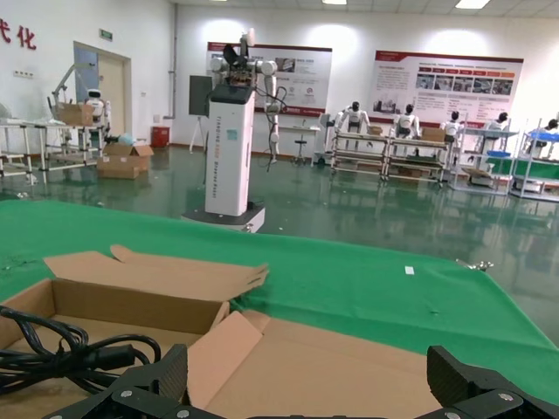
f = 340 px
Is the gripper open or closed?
Open.
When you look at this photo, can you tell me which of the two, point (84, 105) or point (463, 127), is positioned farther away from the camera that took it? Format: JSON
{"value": "point (463, 127)"}
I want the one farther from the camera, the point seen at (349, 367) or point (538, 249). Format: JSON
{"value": "point (538, 249)"}
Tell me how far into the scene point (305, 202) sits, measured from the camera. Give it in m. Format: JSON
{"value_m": 4.15}
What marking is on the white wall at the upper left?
Red Chinese characters.
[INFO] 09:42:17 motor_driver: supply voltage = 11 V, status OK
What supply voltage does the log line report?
The log line reports a supply voltage of 11 V.
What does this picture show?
A large room with a shiny green floor, where a green-covered surface with an open cardboard box of black cables is in front, and robots, tables and wall posters are in the background.
